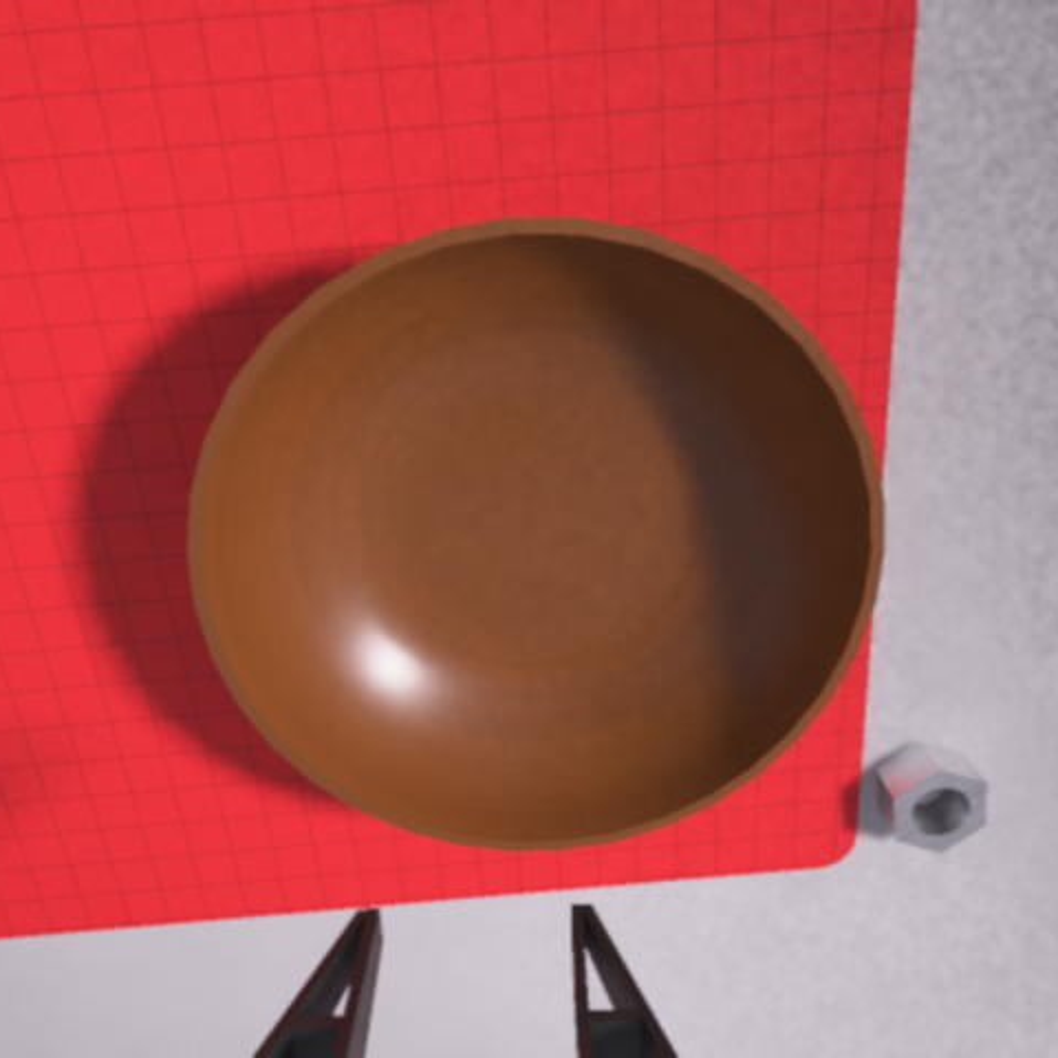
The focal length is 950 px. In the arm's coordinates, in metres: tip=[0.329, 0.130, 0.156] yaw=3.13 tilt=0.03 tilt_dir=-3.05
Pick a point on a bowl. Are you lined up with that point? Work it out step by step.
Bowl: pixel (536, 534)
Spot straight below the gripper: (485, 563)
Gap right in the image ≈ 0.013 m
Gap up in the image ≈ 0.007 m
Image right, in the arm's axes = (cos(yaw), sin(yaw)) = (cos(3.13), sin(3.13)) = (-1.000, 0.012)
Image up, in the arm's axes = (-sin(yaw), cos(yaw)) = (-0.012, -1.000)
Move = gap right * image right + gap up * image up = 0.013 * (-1.000, 0.012) + 0.007 * (-0.012, -1.000) = (-0.013, -0.007) m
Target = tip + move = (0.329, 0.130) + (-0.013, -0.007) = (0.316, 0.123) m
Distance to move = sqrt((-0.013)^2 + (-0.007)^2) = 0.015 m
Lined up (within 0.02 m)? 0.015 < 0.02, so yes
